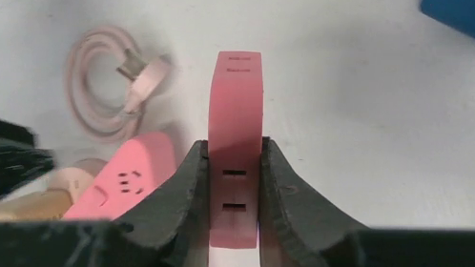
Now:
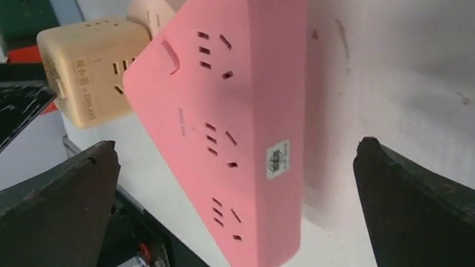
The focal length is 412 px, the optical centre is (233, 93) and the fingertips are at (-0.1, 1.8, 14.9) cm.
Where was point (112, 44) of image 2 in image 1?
[45, 205]
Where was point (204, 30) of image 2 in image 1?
[123, 171]
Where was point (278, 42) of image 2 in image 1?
[162, 167]
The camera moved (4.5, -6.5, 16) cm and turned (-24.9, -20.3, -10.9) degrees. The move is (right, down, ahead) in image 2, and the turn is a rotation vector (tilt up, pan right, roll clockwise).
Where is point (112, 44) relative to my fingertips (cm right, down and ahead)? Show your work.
Same point in image 1: (45, 205)
Lens distortion: small
Without the rotation = (45, 205) rotated by (24.9, 20.3, 10.9) degrees = (205, -1)
Disparity in x = 205 - 112 = 93 px
Pixels from centre = 205 - 233 = -28 px
Depth = (focal length * move right - pixels from centre * move ahead) / disparity = (412 * 4.5 - (-28) * 16) / 93 = (1854 - (-448)) / 93 = 2302 / 93 = 24.8 cm
Right of the camera = (x - centre x) * depth / focal length = (112 - 233) * 24.8 / 412 = -7.3 cm
Down from the camera = (y - centre y) * depth / focal length = (44 - 93) * 24.8 / 412 = -2.9 cm
From the fingertips = (right, down, depth) - fingertips = (-7.3, -2.9, 24.8) - (-0.1, 1.8, 14.9) = (-7.2, -4.7, 9.9) cm
Is that point where the fingertips would close? no
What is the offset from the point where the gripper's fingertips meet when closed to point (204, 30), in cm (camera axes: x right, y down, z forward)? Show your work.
Same point in image 1: (123, 171)
Lens distortion: small
Without the rotation = (123, 171) rotated by (24.9, 20.3, 10.9) degrees = (277, -20)
Disparity in x = 277 - 204 = 73 px
Pixels from centre = 277 - 233 = 44 px
Depth = (focal length * move right - pixels from centre * move ahead) / disparity = (412 * 4.5 - 44 * 16) / 73 = (1854 - 704) / 73 = 1150 / 73 = 15.8 cm
Right of the camera = (x - centre x) * depth / focal length = (204 - 233) * 15.8 / 412 = -1.1 cm
Down from the camera = (y - centre y) * depth / focal length = (30 - 93) * 15.8 / 412 = -2.4 cm
From the fingertips = (right, down, depth) - fingertips = (-1.1, -2.4, 15.8) - (-0.1, 1.8, 14.9) = (-1.0, -4.2, 0.9) cm
Is that point where the fingertips would close? no
